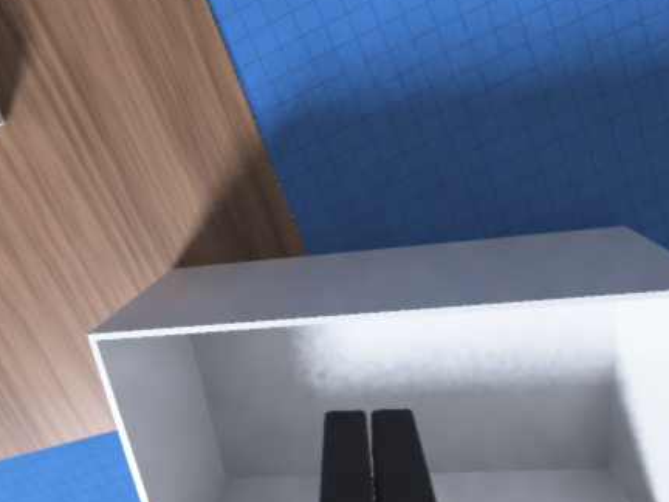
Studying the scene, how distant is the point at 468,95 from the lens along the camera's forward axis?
9.21 inches

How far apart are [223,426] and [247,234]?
132 mm

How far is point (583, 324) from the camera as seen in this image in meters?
0.259

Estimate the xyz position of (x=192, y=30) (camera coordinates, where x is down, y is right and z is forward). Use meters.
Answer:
(-0.110, -0.071, 0.238)

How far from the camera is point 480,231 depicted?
0.254 meters

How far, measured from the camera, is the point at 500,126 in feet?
0.777

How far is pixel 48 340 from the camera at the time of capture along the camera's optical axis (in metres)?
0.307

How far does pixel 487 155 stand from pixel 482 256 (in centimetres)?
5.3

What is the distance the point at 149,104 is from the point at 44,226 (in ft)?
0.334

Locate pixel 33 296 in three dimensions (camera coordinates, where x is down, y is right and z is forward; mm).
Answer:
(29, -189, 298)

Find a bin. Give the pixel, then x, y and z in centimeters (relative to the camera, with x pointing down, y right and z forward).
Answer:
(471, 383), at (7.8, 8.1, 27.8)

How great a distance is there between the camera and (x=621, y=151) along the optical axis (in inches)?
9.20

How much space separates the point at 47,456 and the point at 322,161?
0.293m

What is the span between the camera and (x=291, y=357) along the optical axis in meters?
0.286

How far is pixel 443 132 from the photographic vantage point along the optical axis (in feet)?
0.790
